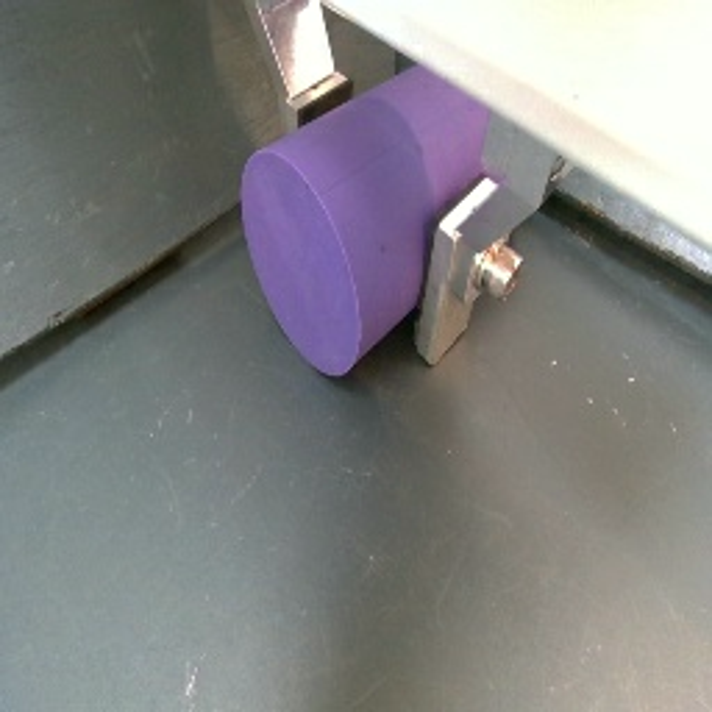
Estimate the distance between the camera and the spot at pixel (x=362, y=104). Measure in millimeters. Just the number.
130
Tell me if the spot at pixel (x=451, y=123) is beyond 80 millimeters from the camera. (Y/N)
Y
closer to camera: the spot at pixel (x=298, y=159) or the spot at pixel (x=126, y=298)?
spot at pixel (x=298, y=159)
How far does the camera sit from the spot at pixel (x=485, y=502), in millimeters? Just the number.
114
Camera-to-spot at pixel (x=454, y=276) range, in millimeters? Just the number.
123
